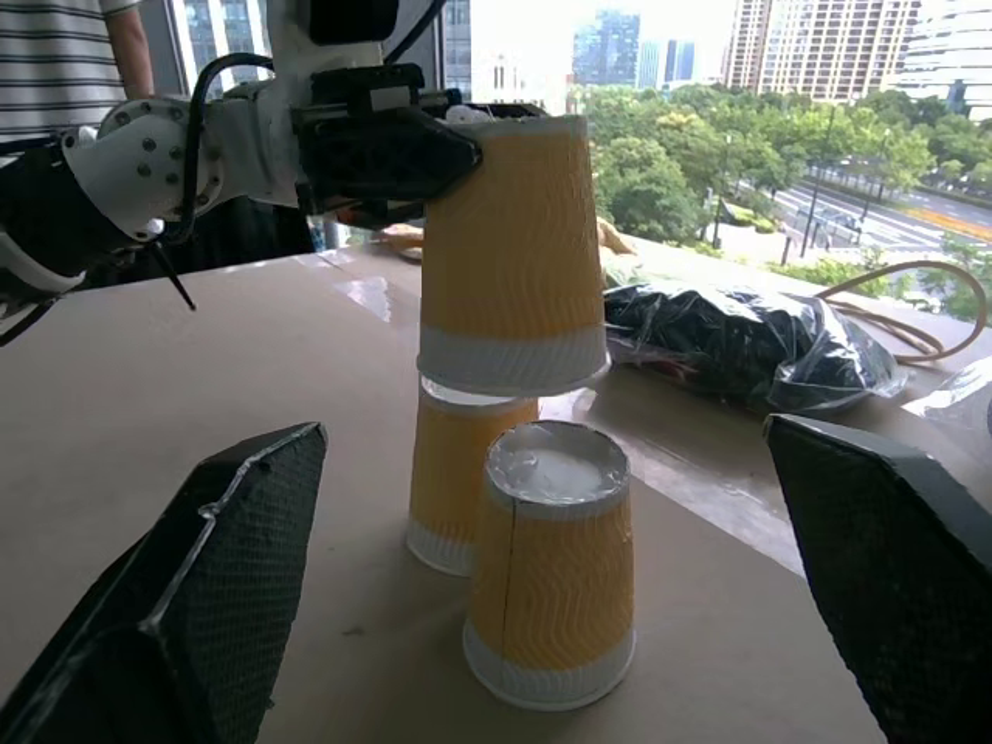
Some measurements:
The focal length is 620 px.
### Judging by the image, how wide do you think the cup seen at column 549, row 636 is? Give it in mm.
55 mm

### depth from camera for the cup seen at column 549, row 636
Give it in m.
0.208 m

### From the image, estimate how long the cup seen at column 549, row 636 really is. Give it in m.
0.101 m

